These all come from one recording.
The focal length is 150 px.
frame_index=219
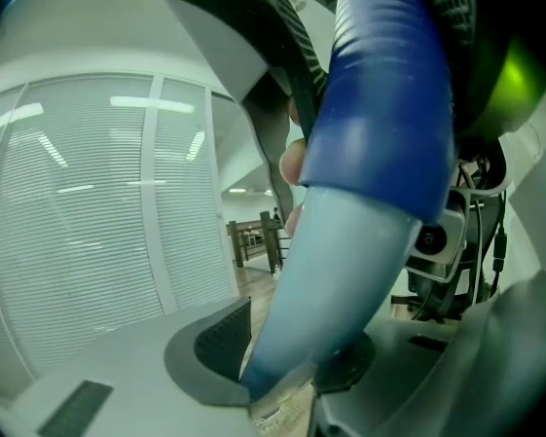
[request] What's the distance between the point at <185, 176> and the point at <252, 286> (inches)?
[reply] 90.6 inches.
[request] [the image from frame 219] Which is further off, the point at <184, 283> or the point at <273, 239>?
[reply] The point at <273, 239>.
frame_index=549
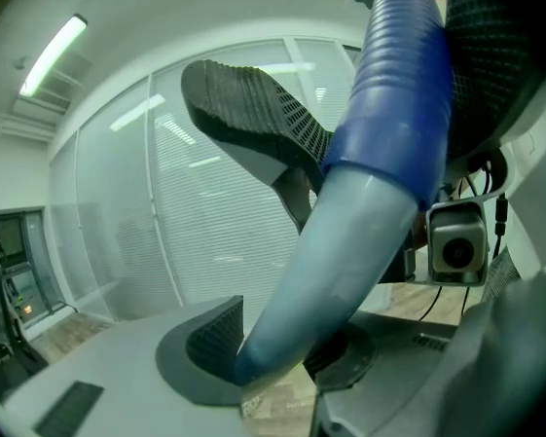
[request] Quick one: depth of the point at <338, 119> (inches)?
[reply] 35.0 inches.
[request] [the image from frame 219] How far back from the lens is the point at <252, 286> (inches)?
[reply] 101.0 inches.
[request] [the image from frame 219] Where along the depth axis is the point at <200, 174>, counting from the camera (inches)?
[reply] 38.7 inches.
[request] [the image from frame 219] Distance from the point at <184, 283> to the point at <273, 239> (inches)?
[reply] 90.1 inches.
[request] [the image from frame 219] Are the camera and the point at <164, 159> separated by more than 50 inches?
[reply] No.
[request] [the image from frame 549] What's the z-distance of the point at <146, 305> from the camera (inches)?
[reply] 37.9 inches.
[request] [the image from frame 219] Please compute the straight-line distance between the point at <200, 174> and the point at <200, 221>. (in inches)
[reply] 13.7 inches.
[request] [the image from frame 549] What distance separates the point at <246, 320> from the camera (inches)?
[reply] 39.4 inches.
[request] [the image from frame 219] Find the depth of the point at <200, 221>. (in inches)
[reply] 37.3 inches.
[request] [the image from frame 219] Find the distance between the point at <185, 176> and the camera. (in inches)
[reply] 35.7 inches.
